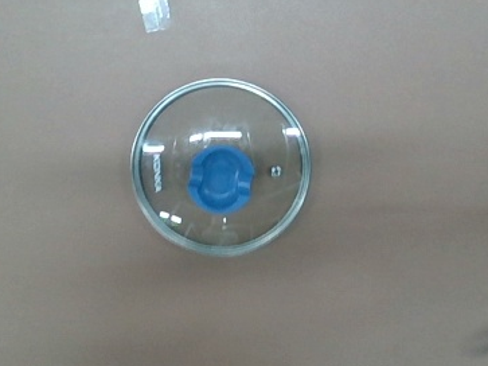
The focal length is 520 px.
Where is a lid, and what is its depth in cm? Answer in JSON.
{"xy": [161, 125], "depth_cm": 49.1}
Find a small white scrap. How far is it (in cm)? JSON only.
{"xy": [156, 14], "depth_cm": 46.5}
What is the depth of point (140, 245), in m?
0.52
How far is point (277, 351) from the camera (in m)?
0.56
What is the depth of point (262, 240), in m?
0.52
